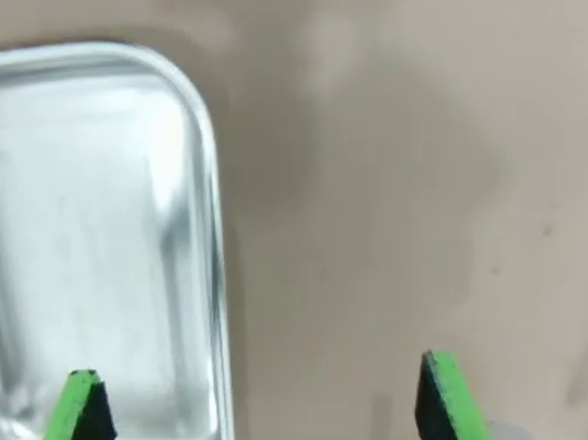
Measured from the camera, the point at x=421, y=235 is 0.20 m away.
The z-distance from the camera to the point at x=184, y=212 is 0.19 m.
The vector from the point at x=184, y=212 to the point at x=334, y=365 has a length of 0.09 m.
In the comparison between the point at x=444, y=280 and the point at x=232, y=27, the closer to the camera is the point at x=232, y=27.
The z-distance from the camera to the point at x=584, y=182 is 0.20 m.
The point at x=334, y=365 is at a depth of 0.22 m.
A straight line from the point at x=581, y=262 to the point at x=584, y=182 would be 0.03 m long.
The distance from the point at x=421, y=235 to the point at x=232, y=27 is 0.10 m.
